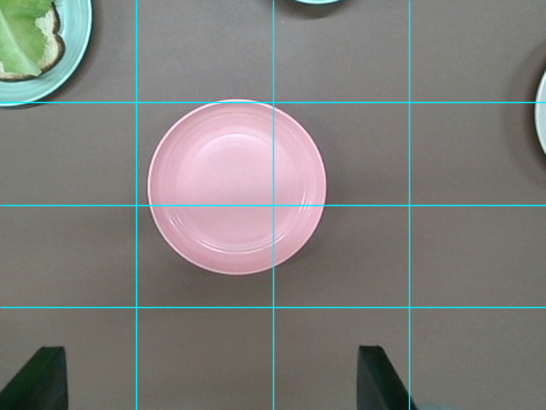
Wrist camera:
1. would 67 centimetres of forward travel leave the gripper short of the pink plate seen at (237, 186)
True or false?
False.
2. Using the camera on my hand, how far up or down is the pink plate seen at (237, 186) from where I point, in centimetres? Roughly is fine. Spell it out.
One centimetre up.
